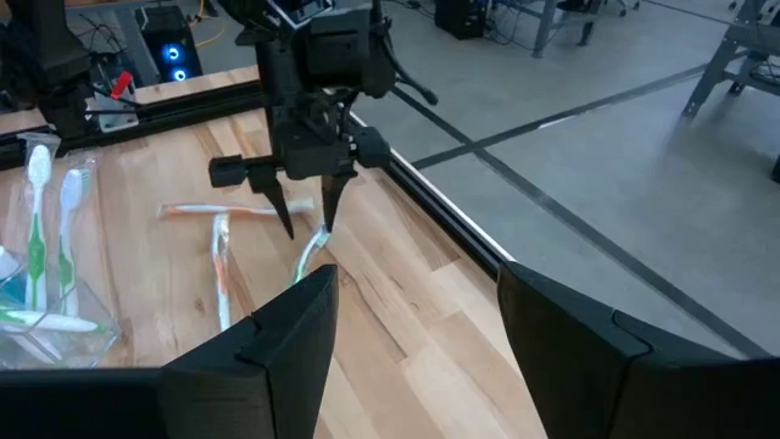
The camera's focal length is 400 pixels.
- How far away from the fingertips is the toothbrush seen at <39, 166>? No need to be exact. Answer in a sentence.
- I'd put it at 35 centimetres.
